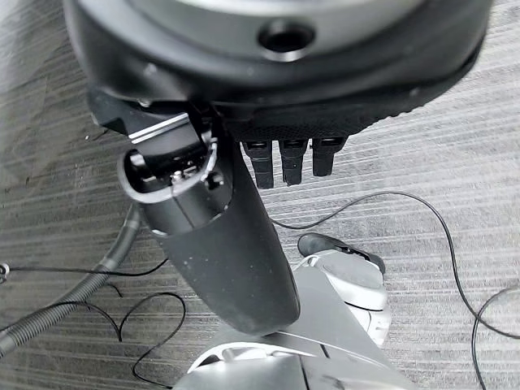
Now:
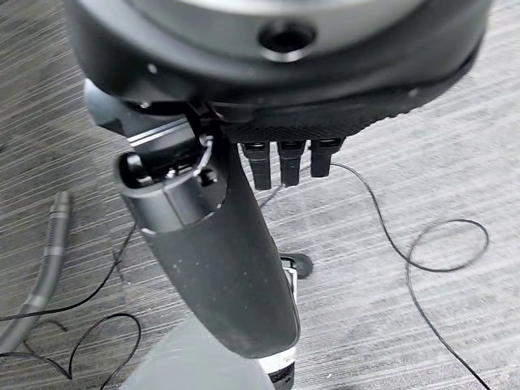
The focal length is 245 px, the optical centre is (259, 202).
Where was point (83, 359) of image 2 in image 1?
[128, 327]
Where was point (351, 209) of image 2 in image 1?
[418, 246]
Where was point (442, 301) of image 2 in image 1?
[505, 368]
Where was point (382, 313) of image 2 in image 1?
[433, 364]
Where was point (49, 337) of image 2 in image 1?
[106, 299]
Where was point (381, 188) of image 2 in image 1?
[458, 231]
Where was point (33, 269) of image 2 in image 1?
[109, 236]
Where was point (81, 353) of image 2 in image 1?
[129, 320]
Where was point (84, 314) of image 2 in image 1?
[140, 285]
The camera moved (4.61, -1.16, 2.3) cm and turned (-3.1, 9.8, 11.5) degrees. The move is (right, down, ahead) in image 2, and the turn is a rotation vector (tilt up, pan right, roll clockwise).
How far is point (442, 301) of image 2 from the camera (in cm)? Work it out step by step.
In image 1: (505, 368)
Lens distortion: too large to triangulate
Depth: about 51.9 cm
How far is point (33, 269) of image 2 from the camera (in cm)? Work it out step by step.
In image 1: (109, 236)
Lens distortion: small
With the camera's turn undone = (109, 236) rotated by (3.1, -9.8, -11.5) degrees = (57, 263)
Disparity in x = 57 - 33 = 24 px
Pixels from centre = 57 - 259 = -202 px
Depth = (focal length * move right - pixels from centre * move ahead) / disparity = (245 * 4.61 - (-202) * 2.3) / 24 = (1129.45 - (-464.6)) / 24 = 1594.05 / 24 = 66.4 cm
